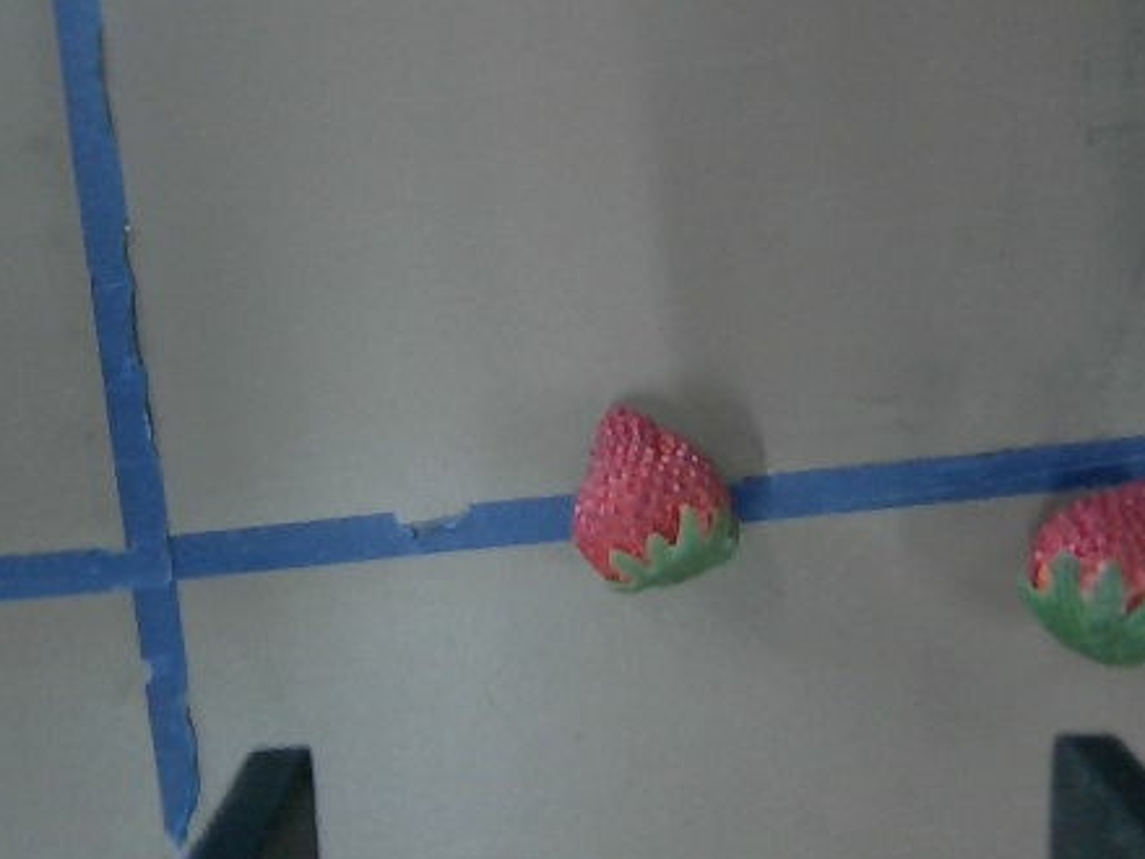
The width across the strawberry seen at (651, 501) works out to 3.1 cm.
